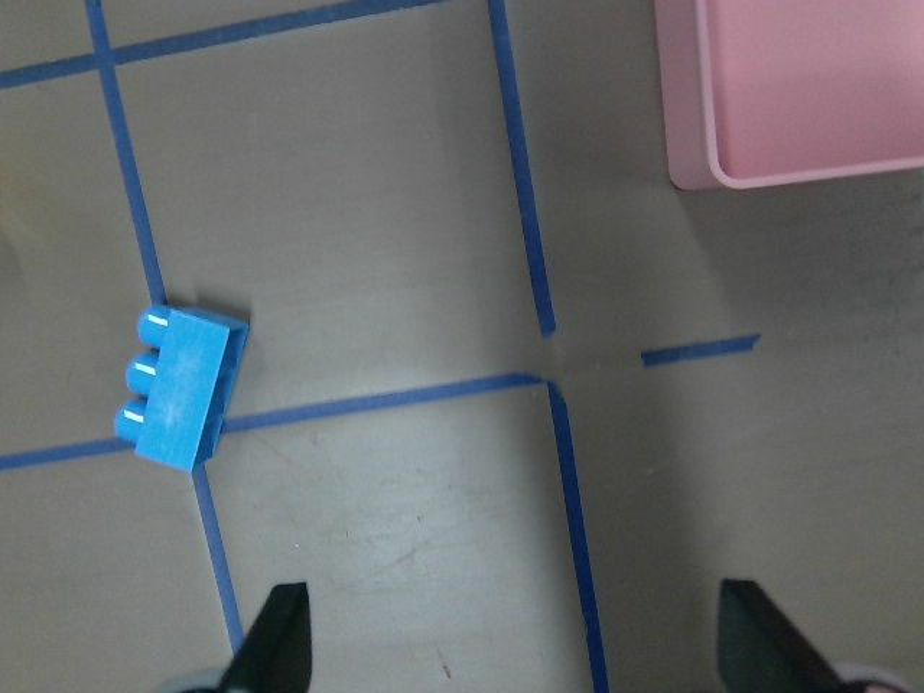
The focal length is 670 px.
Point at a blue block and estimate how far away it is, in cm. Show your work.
Location: (184, 378)
Opposite edges: (157, 461), (198, 309)
Size in the image = √((198 - 157)² + (461 - 309)²) = 157 px
True size ≈ 9.6 cm
Distance = focal length · true size / size in the image = 670 · 9.6 / 157 = 41.0 cm
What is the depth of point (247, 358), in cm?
43.0
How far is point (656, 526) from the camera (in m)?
0.44
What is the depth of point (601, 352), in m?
0.42
